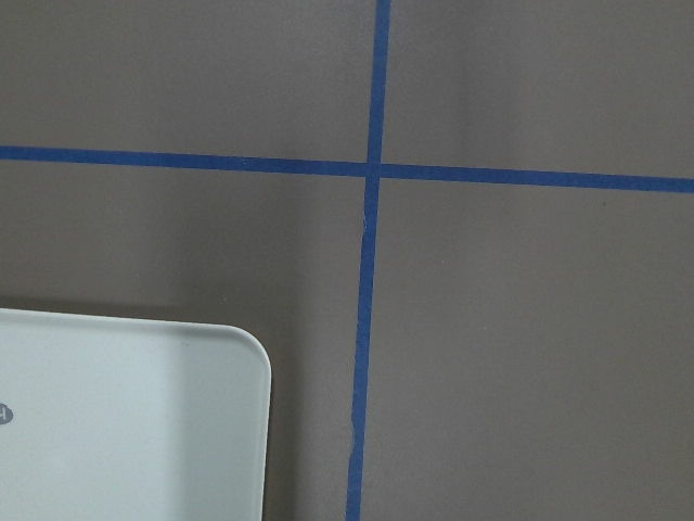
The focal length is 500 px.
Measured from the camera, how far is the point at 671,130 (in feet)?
1.16

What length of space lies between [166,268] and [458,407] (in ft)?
0.77

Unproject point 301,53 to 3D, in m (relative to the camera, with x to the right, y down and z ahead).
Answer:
(-0.033, -0.147, 0.360)

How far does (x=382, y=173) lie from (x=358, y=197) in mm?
24

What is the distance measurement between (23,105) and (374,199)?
10.50 inches

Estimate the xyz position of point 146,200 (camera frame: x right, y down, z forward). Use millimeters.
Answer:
(-146, -42, 364)

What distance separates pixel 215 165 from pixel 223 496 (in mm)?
239

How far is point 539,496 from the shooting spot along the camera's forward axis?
358 millimetres

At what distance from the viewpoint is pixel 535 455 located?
0.36 metres

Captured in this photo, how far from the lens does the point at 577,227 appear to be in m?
0.35

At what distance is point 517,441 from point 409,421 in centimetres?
7.9

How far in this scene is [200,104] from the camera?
362 millimetres

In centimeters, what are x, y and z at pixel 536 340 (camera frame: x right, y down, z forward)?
(13.5, 5.8, 35.7)

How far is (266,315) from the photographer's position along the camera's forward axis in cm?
36.2

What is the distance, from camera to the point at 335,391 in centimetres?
36.1

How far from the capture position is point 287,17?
0.36 m

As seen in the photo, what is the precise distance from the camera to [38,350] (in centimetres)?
36.3

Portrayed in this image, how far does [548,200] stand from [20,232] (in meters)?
0.38
